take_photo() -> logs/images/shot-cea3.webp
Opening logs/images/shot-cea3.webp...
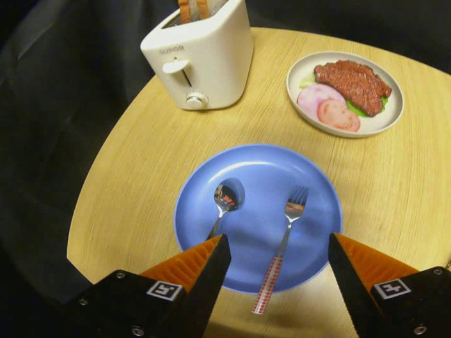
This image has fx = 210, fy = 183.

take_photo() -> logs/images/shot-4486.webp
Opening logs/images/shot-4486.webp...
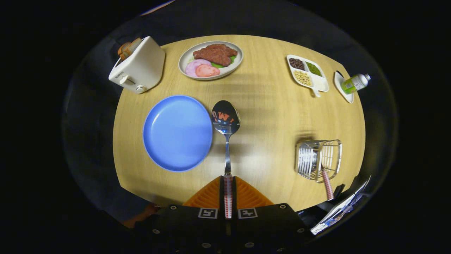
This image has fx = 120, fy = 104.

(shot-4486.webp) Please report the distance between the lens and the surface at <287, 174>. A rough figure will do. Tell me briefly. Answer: Roughly 259 mm.
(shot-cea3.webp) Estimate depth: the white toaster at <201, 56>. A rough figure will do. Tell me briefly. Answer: It's 226 mm away.
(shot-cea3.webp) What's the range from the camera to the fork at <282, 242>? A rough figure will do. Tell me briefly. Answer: Looks like 229 mm.
